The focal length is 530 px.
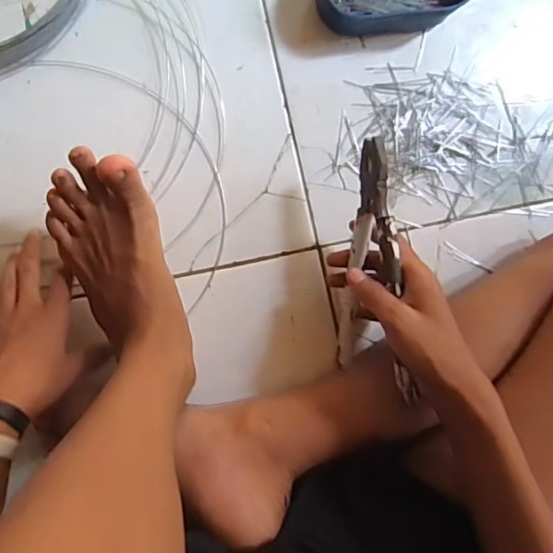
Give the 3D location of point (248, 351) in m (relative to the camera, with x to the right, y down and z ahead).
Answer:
(-0.030, 0.071, 0.521)

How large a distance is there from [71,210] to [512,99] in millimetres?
465

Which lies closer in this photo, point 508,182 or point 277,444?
point 277,444

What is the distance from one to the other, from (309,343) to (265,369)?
49 mm

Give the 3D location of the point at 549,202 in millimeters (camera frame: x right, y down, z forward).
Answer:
(279, -80, 584)

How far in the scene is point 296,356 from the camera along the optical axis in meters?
0.527

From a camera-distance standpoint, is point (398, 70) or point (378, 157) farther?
point (398, 70)

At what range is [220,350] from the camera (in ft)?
1.688

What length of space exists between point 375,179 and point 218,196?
0.151m

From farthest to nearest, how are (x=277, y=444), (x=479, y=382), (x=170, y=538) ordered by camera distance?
(x=277, y=444) → (x=479, y=382) → (x=170, y=538)

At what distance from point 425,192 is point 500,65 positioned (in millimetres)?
162

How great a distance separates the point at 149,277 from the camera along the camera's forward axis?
16.27 inches

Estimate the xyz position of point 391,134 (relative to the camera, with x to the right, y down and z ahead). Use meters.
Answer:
(0.116, -0.148, 0.547)

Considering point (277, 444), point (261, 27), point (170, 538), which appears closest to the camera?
point (170, 538)

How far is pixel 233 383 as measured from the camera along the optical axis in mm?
513

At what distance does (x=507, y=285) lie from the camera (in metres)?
0.511

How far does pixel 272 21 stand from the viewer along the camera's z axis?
528 mm

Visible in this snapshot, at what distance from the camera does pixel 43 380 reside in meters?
0.385

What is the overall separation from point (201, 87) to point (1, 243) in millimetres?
251

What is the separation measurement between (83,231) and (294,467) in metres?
0.270

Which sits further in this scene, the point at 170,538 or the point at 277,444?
the point at 277,444

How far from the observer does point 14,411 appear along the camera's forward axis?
0.361 metres

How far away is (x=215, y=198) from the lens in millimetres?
516
